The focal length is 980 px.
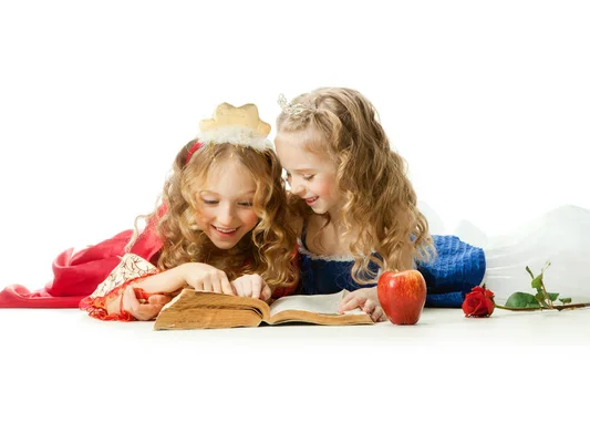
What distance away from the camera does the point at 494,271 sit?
4478 mm

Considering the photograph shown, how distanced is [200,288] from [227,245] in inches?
16.2

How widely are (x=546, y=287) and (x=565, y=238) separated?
0.29m

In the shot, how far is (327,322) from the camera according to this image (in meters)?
3.38

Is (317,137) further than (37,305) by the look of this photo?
No

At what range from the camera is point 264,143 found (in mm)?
3850

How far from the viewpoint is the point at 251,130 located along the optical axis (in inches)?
152

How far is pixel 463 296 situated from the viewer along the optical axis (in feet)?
14.3

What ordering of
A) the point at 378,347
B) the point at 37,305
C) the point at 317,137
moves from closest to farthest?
the point at 378,347
the point at 317,137
the point at 37,305

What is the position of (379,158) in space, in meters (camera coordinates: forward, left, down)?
(3.81, -0.33, -0.24)

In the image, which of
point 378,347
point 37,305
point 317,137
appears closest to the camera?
point 378,347

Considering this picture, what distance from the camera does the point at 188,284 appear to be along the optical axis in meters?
3.53

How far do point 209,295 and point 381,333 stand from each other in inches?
23.5

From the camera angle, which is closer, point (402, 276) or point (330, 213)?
point (402, 276)

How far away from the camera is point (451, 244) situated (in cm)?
455

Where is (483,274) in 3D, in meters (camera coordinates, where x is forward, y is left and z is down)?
(4.43, -0.85, 0.24)

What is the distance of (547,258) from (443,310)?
0.58m

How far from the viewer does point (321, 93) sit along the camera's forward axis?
12.5ft

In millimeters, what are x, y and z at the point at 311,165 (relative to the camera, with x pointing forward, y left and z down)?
(3713, -63, -211)

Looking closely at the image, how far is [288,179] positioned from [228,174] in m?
0.26

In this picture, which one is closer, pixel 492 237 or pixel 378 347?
pixel 378 347

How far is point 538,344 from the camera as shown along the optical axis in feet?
9.70

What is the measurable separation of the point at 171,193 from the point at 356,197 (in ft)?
2.49
